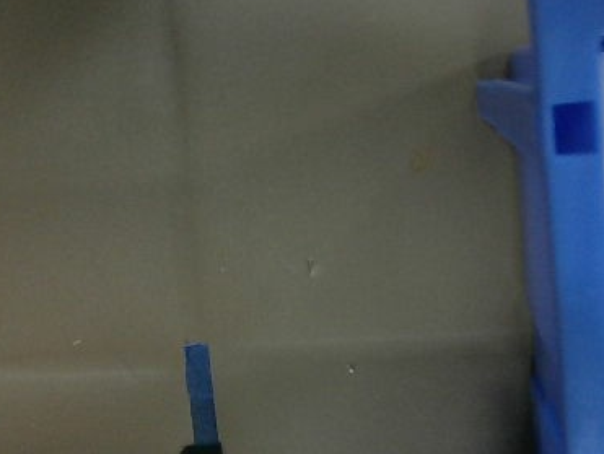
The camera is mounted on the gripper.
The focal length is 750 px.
From the viewpoint of this photo, the spot at pixel (518,336) is 28.2 centimetres away.
From the viewpoint of this photo, the spot at pixel (96,368) is 30.6 centimetres away.
From the viewpoint of this photo, the spot at pixel (518,419) is 28.8 centimetres away.
